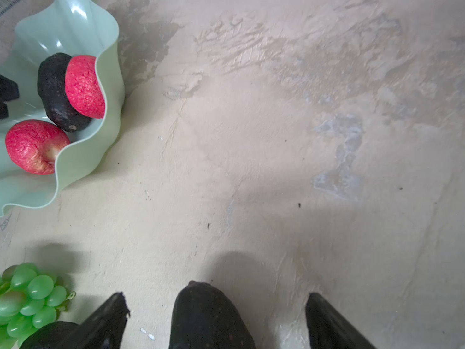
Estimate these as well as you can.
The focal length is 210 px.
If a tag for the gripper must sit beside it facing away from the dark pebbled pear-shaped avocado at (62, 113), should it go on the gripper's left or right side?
right
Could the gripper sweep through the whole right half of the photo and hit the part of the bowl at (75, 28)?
no
